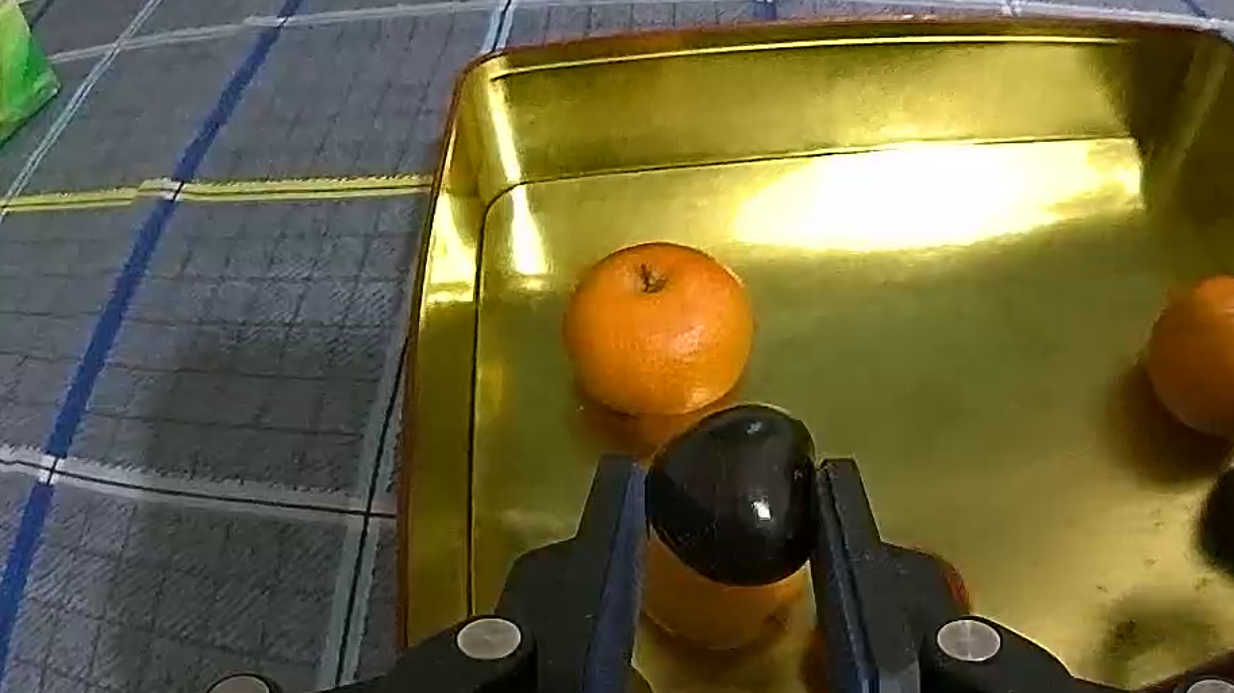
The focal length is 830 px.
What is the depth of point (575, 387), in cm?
19.9
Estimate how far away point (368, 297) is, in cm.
21.8
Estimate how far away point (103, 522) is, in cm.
16.5
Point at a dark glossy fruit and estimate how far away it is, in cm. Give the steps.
Position in the image: (730, 505)
Opposite edges: (730, 408), (730, 584)
Span in the image = 584 - 408 = 176 px
Physical span ~ 2.5 cm
Distance = focal length * physical span / span in the image = 830 * 2.5 / 176 = 11.8 cm
